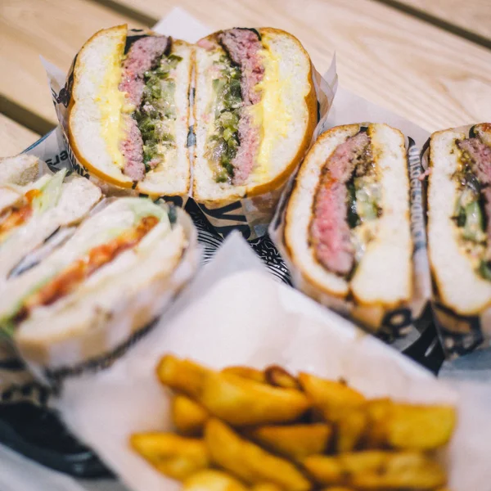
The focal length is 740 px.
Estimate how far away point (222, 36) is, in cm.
46.9
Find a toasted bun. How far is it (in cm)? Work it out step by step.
Pixel: (389, 240)
Opposite edges: (353, 125), (369, 323)
Apparent size = sqrt((369 - 353)^2 + (323 - 125)^2) = 199 px
Physical size: about 10.2 cm
Depth = focal length * physical size / apparent size = 740 * 10.2 / 199 = 37.9 cm
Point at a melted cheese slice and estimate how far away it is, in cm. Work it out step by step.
Pixel: (271, 111)
Opposite edges: (264, 180), (266, 39)
Apparent size = sqrt((266 - 264)^2 + (180 - 39)^2) = 141 px
Physical size: about 8.3 cm
Depth = focal length * physical size / apparent size = 740 * 8.3 / 141 = 43.6 cm
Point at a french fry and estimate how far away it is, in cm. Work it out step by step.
Pixel: (377, 470)
Opposite edges: (305, 468), (444, 473)
Apparent size = sqrt((444 - 305)^2 + (473 - 468)^2) = 139 px
Physical size: about 5.5 cm
Depth = focal length * physical size / apparent size = 740 * 5.5 / 139 = 29.3 cm
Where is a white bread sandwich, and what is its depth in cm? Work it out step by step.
Pixel: (353, 222)
Opposite edges: (350, 125), (362, 323)
Apparent size = sqrt((362 - 350)^2 + (323 - 125)^2) = 198 px
Physical size: about 10.3 cm
Depth = focal length * physical size / apparent size = 740 * 10.3 / 198 = 38.5 cm
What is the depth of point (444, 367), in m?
0.380
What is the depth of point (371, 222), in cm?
38.7
